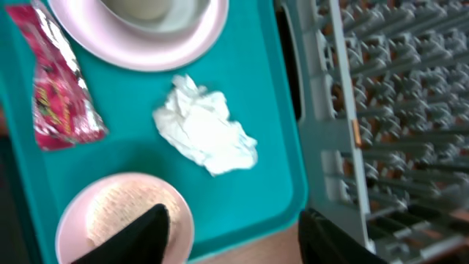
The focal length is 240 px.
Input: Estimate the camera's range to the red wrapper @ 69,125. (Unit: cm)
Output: 24.1
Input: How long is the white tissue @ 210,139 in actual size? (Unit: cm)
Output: 12.4
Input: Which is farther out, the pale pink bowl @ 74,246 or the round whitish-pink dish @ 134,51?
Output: round whitish-pink dish
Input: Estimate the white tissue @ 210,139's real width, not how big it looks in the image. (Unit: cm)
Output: 7.2
